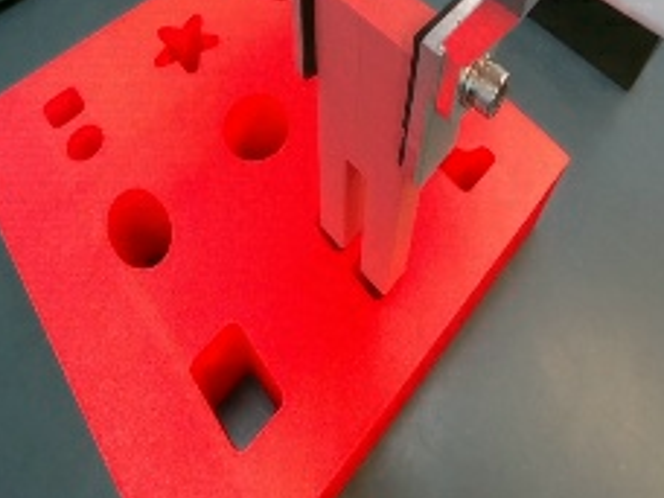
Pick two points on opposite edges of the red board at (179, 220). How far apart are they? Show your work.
Physical size ≈ 23.6 cm
Endpoints: (7, 94), (409, 388)
Size in pixels = √((409 - 7)² + (388 - 94)²) = 498 px
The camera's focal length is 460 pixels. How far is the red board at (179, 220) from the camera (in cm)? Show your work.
Distance from the camera = focal length × physical size / size in pixels = 460 × 23.6 / 498 = 21.8 cm
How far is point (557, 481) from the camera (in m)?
0.212
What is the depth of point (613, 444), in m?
0.219
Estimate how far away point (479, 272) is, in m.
0.204
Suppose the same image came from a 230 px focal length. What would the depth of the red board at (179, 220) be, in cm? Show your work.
Distance from the camera = focal length × physical size / size in pixels = 230 × 23.6 / 498 = 10.9 cm
